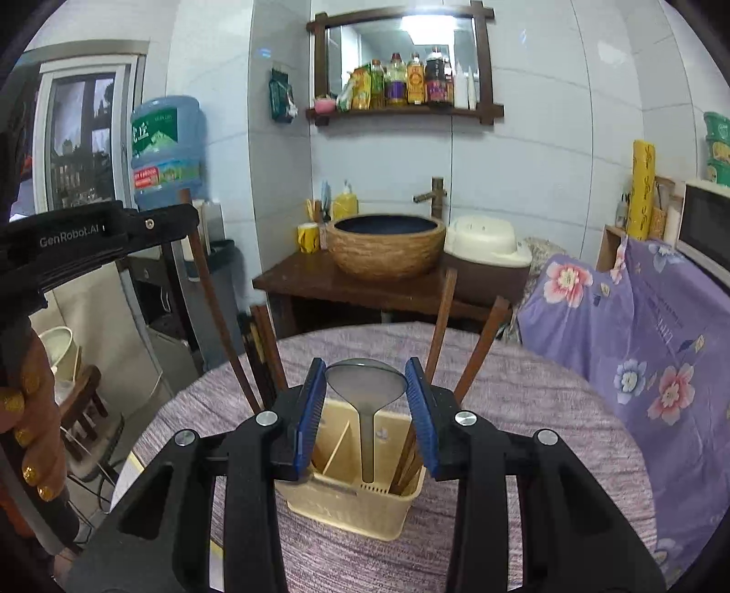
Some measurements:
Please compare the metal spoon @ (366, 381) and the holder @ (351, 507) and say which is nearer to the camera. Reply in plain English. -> Should be the metal spoon.
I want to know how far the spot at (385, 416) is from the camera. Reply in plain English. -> Depth: 8.1 inches.
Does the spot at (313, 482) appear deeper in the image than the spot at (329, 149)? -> no
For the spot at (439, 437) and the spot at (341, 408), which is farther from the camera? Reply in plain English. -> The spot at (341, 408), by depth.
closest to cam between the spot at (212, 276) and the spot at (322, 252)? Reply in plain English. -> The spot at (212, 276) is closest.
